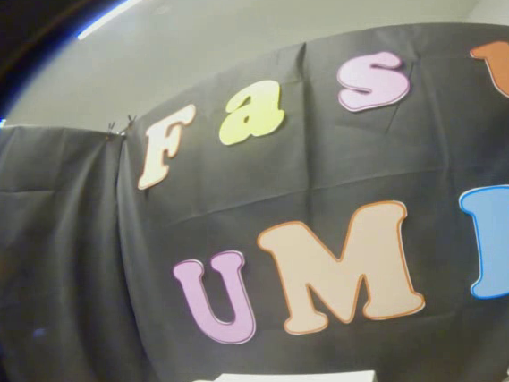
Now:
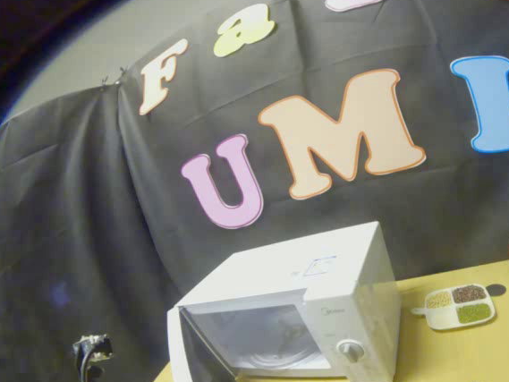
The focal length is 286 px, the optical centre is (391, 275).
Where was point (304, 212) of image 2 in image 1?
[299, 344]
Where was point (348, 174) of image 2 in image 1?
[345, 317]
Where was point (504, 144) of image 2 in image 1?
[503, 288]
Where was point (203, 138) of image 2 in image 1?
[199, 242]
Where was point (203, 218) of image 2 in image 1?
[192, 325]
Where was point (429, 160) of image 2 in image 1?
[428, 307]
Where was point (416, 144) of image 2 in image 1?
[416, 290]
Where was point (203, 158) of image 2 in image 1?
[197, 265]
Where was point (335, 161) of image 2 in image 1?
[332, 302]
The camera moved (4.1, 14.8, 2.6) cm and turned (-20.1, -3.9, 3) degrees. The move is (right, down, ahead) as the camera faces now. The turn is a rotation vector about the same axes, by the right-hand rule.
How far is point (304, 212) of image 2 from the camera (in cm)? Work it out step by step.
Same point in image 1: (299, 344)
Lens distortion: too large to triangulate
Depth by eye ≈ 73.1 cm
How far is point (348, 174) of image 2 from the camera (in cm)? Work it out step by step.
Same point in image 1: (345, 317)
Lens distortion: too large to triangulate
Depth by eye ≈ 66.0 cm
